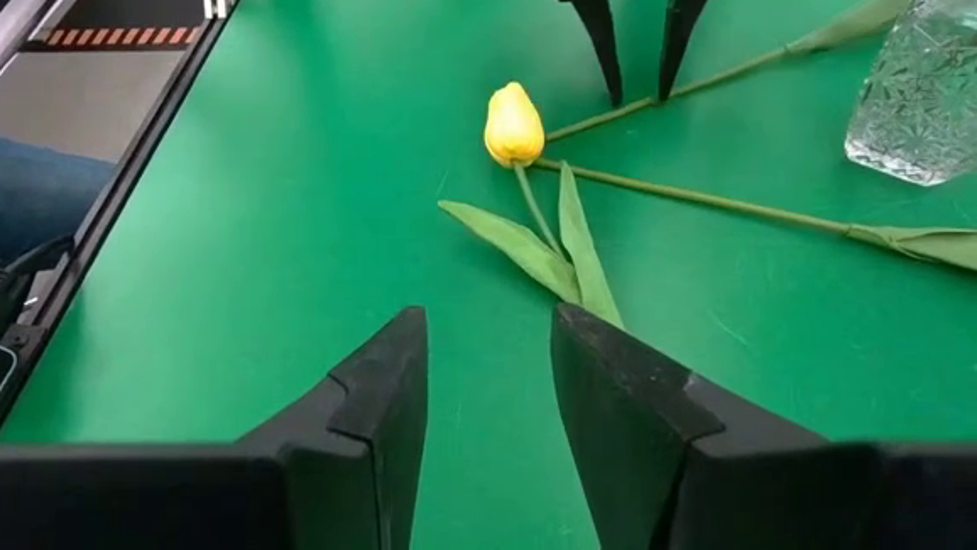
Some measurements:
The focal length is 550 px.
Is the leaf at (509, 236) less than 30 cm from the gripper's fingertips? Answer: yes
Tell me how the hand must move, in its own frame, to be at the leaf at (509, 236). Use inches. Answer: 1.0 to the right; 1.3 down; 6.0 forward
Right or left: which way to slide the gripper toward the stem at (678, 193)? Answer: right
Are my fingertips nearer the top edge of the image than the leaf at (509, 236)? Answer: no
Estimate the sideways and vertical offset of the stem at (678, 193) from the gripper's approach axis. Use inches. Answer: 4.6 to the right; 0.8 down
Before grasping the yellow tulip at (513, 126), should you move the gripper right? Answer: yes
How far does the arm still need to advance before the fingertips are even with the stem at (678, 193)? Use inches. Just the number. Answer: 7.2
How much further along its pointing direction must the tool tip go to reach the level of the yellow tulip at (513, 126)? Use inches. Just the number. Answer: 7.7
